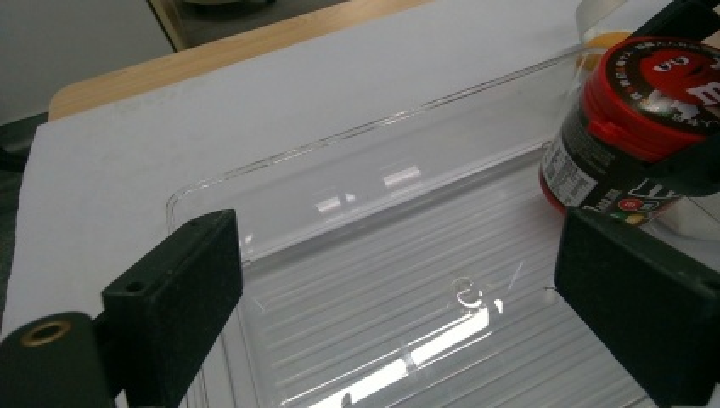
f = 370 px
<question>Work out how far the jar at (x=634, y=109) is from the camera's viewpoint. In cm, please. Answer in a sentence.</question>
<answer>From the lens, the jar at (x=634, y=109) is about 14.6 centimeters away.</answer>
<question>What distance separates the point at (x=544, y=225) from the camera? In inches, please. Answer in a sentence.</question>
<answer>Seen from the camera, the point at (x=544, y=225) lies at a depth of 9.3 inches.</answer>
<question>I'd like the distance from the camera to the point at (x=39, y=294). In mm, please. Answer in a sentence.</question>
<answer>The z-distance from the camera to the point at (x=39, y=294) is 240 millimeters.</answer>
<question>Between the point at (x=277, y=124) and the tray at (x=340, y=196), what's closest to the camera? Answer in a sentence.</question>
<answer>Between the point at (x=277, y=124) and the tray at (x=340, y=196), the one more in the foreground is the tray at (x=340, y=196).</answer>
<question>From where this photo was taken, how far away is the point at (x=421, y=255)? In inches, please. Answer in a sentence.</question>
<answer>In this image, the depth of the point at (x=421, y=255) is roughly 9.1 inches.</answer>
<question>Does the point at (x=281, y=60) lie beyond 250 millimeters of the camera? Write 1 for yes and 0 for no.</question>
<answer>1</answer>
